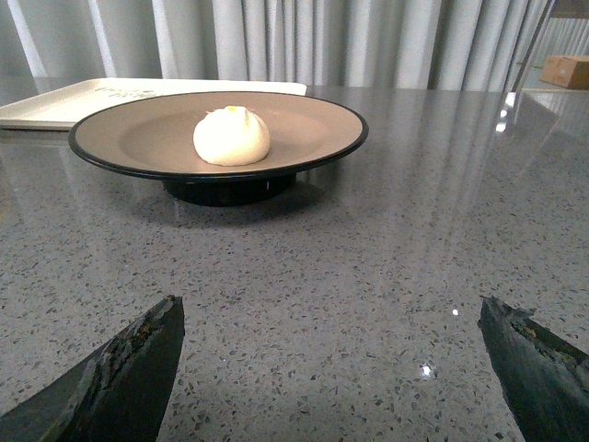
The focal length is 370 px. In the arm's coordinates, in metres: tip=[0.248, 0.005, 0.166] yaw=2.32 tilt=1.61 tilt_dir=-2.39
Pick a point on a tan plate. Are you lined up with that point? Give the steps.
Tan plate: at (140, 138)
Spot straight below the gripper: (321, 432)
Error right in the image ≈ -0.134 m
Error up in the image ≈ 0.215 m
Image right, in the arm's axes = (cos(yaw), sin(yaw)) = (cos(2.32), sin(2.32)) = (-0.681, 0.732)
Image up, in the arm's axes = (-sin(yaw), cos(yaw)) = (-0.732, -0.681)
Move = error right × image right + error up × image up = -0.134 × (-0.681, 0.732) + 0.215 × (-0.732, -0.681) = (-0.066, -0.245) m
Goal = tip + move = (0.248, 0.005) + (-0.066, -0.245) = (0.182, -0.240) m
Length of the move = √((-0.066)² + (-0.245)²) = 0.254 m
Lined up (within 0.02 m)? 0.254 ≥ 0.02, so no
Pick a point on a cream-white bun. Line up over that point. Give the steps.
Cream-white bun: at (232, 137)
Spot straight below the gripper: (321, 432)
Error right in the image ≈ -0.052 m
Error up in the image ≈ 0.177 m
Image right, in the arm's axes = (cos(yaw), sin(yaw)) = (cos(2.32), sin(2.32)) = (-0.681, 0.732)
Image up, in the arm's axes = (-sin(yaw), cos(yaw)) = (-0.732, -0.681)
Move = error right × image right + error up × image up = -0.052 × (-0.681, 0.732) + 0.177 × (-0.732, -0.681) = (-0.094, -0.159) m
Goal = tip + move = (0.248, 0.005) + (-0.094, -0.159) = (0.154, -0.154) m
Length of the move = √((-0.094)² + (-0.159)²) = 0.185 m
Already lined up (within 0.02 m)? 0.185 ≥ 0.02, so no
